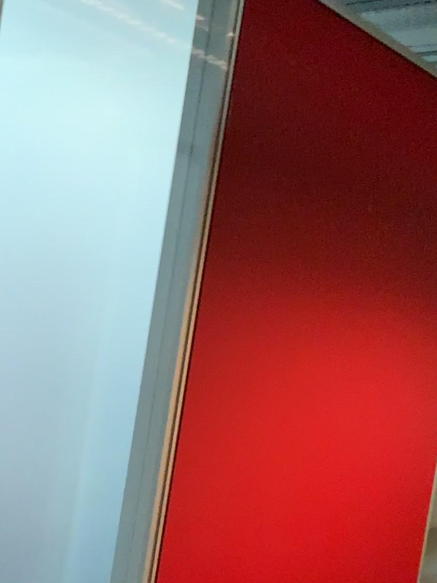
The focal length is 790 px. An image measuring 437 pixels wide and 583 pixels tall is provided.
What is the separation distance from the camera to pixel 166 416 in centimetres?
138

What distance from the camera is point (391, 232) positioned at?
1.86m

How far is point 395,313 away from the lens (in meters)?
1.92

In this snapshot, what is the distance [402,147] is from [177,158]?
67 cm

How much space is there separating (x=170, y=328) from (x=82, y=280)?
176 millimetres

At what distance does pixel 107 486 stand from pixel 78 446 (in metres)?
0.11

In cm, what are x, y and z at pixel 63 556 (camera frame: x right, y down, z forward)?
(-27, 46, 136)

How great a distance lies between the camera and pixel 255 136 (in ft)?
4.78

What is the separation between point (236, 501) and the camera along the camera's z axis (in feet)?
5.06

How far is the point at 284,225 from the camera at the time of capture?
5.08ft

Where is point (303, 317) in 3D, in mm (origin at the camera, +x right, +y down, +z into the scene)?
(175, 54, 1628)

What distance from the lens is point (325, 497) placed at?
1.78 meters

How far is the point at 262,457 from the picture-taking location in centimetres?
159

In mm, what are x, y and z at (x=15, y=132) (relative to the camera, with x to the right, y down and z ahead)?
(-301, -235, 1177)

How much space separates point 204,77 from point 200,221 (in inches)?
9.9

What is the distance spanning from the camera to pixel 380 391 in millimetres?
1911
